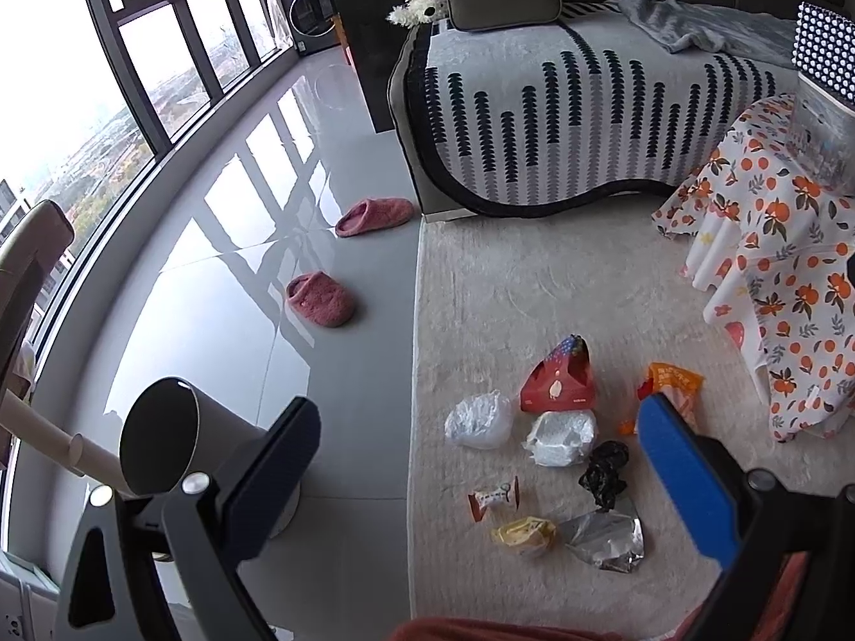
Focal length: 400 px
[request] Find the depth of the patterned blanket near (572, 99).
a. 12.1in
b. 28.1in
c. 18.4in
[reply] b
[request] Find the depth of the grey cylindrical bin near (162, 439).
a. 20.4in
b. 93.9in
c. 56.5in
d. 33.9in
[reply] a
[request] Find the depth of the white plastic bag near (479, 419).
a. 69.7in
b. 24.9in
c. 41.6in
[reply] b
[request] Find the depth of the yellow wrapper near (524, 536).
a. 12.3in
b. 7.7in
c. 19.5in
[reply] c
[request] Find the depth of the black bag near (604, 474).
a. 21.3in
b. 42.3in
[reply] a
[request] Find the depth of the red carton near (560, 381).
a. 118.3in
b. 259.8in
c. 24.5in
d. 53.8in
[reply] c
